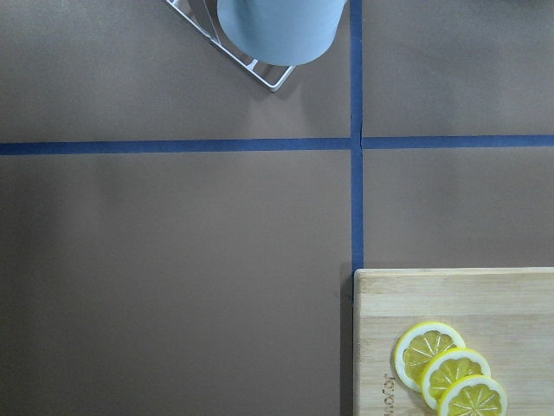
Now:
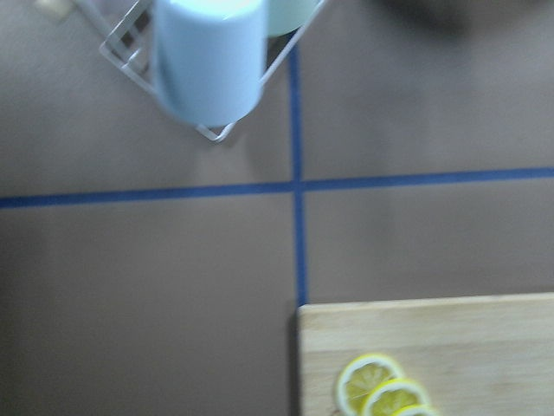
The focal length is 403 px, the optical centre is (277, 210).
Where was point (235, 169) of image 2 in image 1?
[290, 121]
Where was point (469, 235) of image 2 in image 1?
[537, 200]
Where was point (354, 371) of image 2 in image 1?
[414, 338]
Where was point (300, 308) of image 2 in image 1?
[358, 272]
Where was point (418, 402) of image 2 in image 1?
[480, 372]
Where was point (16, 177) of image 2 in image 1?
[53, 121]
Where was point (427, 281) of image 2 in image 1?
[490, 247]
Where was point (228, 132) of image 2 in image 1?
[284, 81]
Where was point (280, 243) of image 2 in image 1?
[336, 203]
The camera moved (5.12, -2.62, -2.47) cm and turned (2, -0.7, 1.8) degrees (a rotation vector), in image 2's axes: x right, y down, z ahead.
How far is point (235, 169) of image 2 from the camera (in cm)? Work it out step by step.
Same point in image 1: (290, 121)
Lens distortion: small
With the camera's turn undone = (290, 121) rotated by (-2, 0.7, -1.8) degrees = (292, 135)
Parallax in x = 292 - 235 = 57 px
Pixels from centre = 292 - 277 = 15 px
Depth = (focal length * move right - pixels from centre * move ahead) / parallax = (403 * 5.12 - 15 * (-2.47)) / 57 = (2063.36 - (-37.05)) / 57 = 2100.41 / 57 = 36.8 cm
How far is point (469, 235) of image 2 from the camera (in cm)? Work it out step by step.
Same point in image 1: (537, 200)
Lens distortion: small
With the camera's turn undone = (537, 200) rotated by (-2, 0.7, -1.8) degrees = (544, 206)
Parallax in x = 544 - 469 = 75 px
Pixels from centre = 544 - 277 = 267 px
Depth = (focal length * move right - pixels from centre * move ahead) / parallax = (403 * 5.12 - 267 * (-2.47)) / 75 = (2063.36 - (-659.49)) / 75 = 2722.85 / 75 = 36.3 cm
